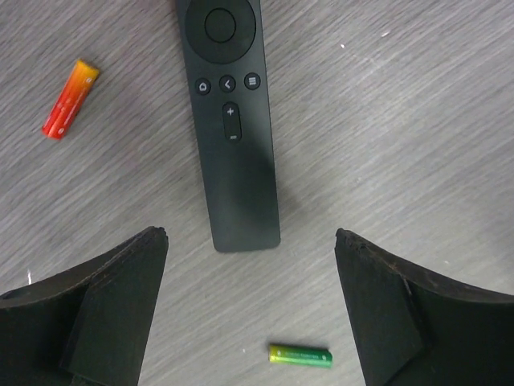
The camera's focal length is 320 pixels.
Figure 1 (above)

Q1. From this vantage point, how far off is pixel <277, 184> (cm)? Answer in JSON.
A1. {"answer_cm": 17.9}

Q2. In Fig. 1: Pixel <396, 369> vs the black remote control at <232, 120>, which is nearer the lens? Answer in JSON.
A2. {"answer": "pixel <396, 369>"}

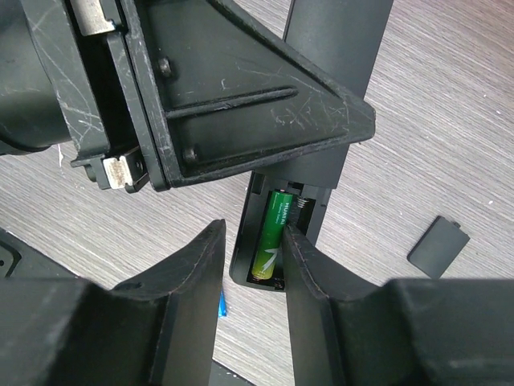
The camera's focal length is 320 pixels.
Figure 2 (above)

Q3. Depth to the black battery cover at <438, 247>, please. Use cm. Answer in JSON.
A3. {"answer_cm": 31.4}

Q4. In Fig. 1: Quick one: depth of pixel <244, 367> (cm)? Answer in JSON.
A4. {"answer_cm": 22.3}

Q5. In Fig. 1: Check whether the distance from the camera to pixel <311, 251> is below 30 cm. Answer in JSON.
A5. {"answer": true}

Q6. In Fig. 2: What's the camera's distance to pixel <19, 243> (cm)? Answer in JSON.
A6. {"answer_cm": 33.0}

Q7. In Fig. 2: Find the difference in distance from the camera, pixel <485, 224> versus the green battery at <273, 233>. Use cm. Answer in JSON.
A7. {"answer_cm": 17.7}

